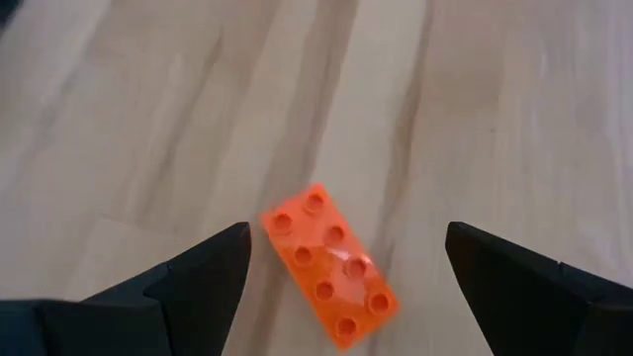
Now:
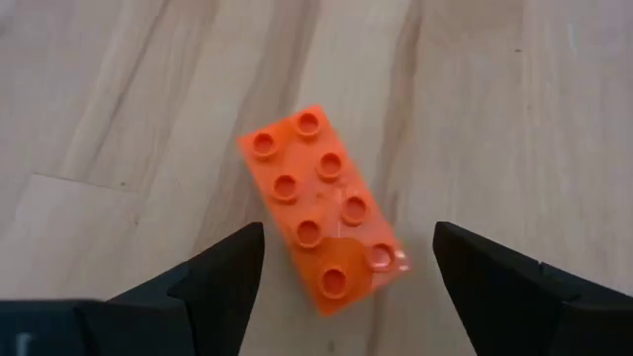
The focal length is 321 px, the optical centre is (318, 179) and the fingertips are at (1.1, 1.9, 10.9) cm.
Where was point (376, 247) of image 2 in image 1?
[375, 297]
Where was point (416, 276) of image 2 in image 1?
[407, 316]
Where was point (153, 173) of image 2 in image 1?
[197, 222]
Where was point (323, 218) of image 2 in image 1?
[332, 278]
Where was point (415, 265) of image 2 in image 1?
[406, 307]
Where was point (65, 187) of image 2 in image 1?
[125, 228]
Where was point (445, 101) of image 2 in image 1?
[434, 171]
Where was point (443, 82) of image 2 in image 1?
[433, 154]
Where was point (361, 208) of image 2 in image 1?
[361, 268]
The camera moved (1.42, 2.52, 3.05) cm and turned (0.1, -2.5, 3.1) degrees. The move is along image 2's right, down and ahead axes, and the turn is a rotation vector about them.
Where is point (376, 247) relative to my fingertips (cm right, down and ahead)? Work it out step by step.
In image 1: (375, 297)
Lens distortion: small
With the camera's turn undone = (375, 297) rotated by (-0.1, 2.5, -3.1) degrees = (396, 295)
Parallax in y = 295 − 247 = 48 px
Pixels from centre = 295 − 179 = 116 px
Depth = (focal length × move down − pixels from centre × move ahead) ÷ parallax = (321 × 2.52 − 116 × 3.05) ÷ 48 = (808.92 − 353.8) ÷ 48 = 455.12 ÷ 48 = 9.5 cm
Right of the camera = (x − centre x) × depth ÷ focal length = (376 − 318) × 9.5 ÷ 321 = 1.7 cm
Down from the camera = (y − centre y) × depth ÷ focal length = (247 − 179) × 9.5 ÷ 321 = 2.0 cm
Offset = (right, down, depth) − fingertips = (1.7, 2.0, 9.5) − (1.1, 1.9, 10.9) = (0.6, 0.1, -1.4) cm
Between the fingers? yes
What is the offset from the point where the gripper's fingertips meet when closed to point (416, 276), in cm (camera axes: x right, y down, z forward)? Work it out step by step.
In image 1: (407, 316)
Lens distortion: small
With the camera's turn undone = (407, 316) rotated by (-0.1, 2.5, -3.1) degrees = (430, 313)
Parallax in y = 313 − 276 = 37 px
Pixels from centre = 313 − 179 = 134 px
Depth = (focal length × move down − pixels from centre × move ahead) ÷ parallax = (321 × 2.52 − 134 × 3.05) ÷ 37 = (808.92 − 408.7) ÷ 37 = 400.22 ÷ 37 = 10.8 cm
Right of the camera = (x − centre x) × depth ÷ focal length = (416 − 318) × 10.8 ÷ 321 = 3.3 cm
Down from the camera = (y − centre y) × depth ÷ focal length = (276 − 179) × 10.8 ÷ 321 = 3.3 cm
Offset = (right, down, depth) − fingertips = (3.3, 3.3, 10.8) − (1.1, 1.9, 10.9) = (2.2, 1.4, -0.1) cm
Between the fingers? maybe
